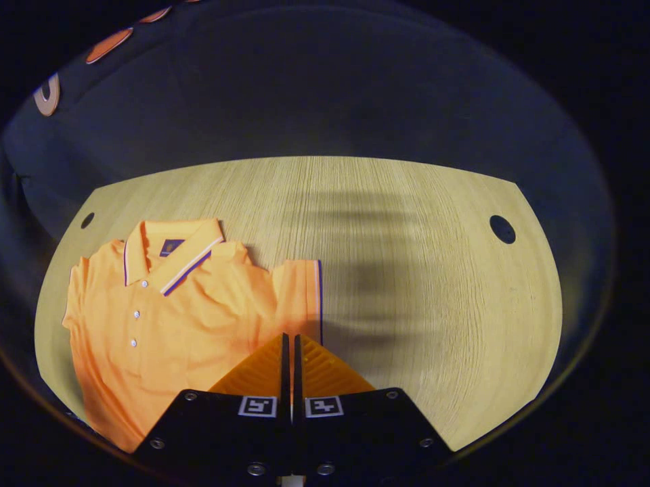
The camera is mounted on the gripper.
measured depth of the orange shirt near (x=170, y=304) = 197 millimeters.
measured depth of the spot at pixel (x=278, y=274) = 225 millimeters.
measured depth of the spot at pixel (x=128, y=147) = 272 millimeters.
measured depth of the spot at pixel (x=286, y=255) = 244 millimeters.
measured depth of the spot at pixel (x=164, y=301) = 199 millimeters.
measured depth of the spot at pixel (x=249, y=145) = 322 millimeters.
